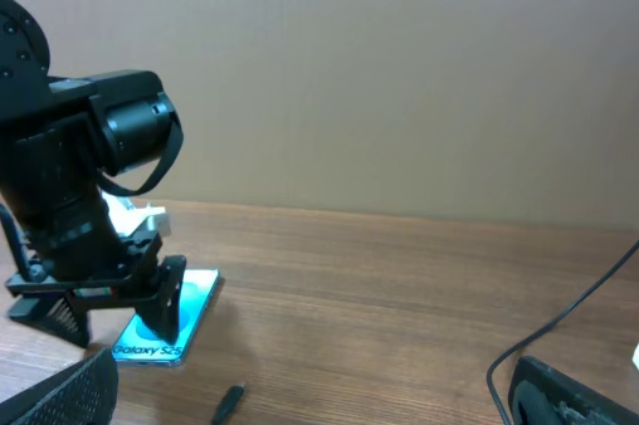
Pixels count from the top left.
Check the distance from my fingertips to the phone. 31.6 cm.
